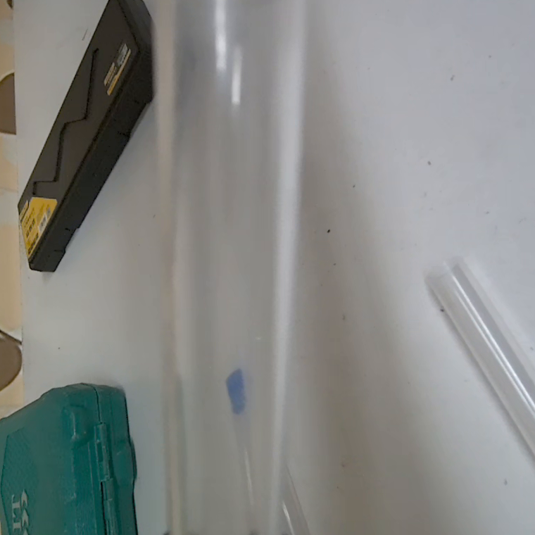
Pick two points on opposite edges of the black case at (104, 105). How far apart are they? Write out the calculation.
Physical span: about 24.6 cm
Opposite edges: (32, 268), (147, 10)
Span in pixels = sqrt((147 - 32)^2 + (268 - 10)^2) = 282 px
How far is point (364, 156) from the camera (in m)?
0.22
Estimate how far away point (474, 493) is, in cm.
17.8
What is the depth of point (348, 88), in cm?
23.4
